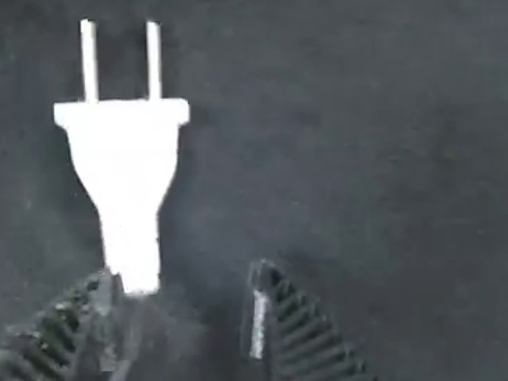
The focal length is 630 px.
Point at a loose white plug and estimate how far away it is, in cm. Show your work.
Pixel: (121, 148)
Opposite edges: (75, 172), (179, 135)
Size in the image = √((179 − 75)² + (172 − 135)²) = 110 px
Actual size ≈ 2.0 cm
Depth = focal length × actual size ÷ size in the image = 630 × 2.0 ÷ 110 = 11.5 cm
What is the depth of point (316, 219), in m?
0.142
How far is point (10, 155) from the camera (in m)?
0.129
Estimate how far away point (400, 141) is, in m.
0.139
